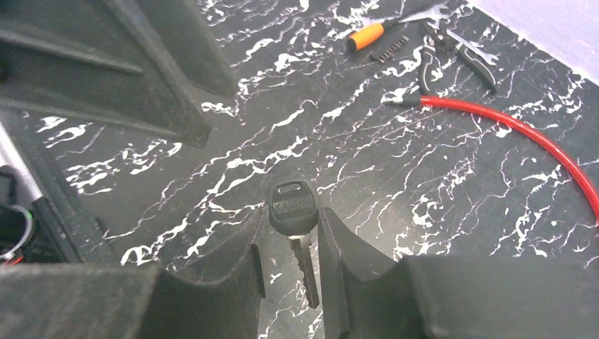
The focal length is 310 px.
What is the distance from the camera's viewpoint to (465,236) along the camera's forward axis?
384 mm

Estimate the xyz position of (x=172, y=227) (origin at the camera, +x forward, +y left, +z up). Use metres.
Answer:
(0.386, 0.160, -0.073)

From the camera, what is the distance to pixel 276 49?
1.671ft

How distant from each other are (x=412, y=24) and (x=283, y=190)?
0.507 metres

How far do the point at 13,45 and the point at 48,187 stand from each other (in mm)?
393

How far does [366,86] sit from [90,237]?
17.12 inches

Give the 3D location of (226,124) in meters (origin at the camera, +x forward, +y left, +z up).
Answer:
(0.449, 0.106, 0.066)

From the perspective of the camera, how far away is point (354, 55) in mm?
505

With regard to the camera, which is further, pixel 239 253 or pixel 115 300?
pixel 239 253

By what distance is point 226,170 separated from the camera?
41.9cm

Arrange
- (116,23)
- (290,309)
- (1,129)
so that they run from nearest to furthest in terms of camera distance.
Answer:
(116,23) → (290,309) → (1,129)

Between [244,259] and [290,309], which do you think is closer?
[244,259]

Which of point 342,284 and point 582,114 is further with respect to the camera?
point 582,114

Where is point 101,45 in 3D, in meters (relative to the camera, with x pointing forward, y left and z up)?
(0.107, 0.069, 0.043)

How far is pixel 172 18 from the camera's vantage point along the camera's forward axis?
17.4cm

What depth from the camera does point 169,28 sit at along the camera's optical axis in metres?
0.176

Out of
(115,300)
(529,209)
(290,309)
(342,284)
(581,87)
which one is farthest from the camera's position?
(581,87)

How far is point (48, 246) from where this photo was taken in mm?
377

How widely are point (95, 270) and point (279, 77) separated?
47.8 centimetres

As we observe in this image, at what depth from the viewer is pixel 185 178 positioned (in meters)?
0.414

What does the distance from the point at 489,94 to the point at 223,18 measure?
0.457 metres

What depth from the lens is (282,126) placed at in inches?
17.65
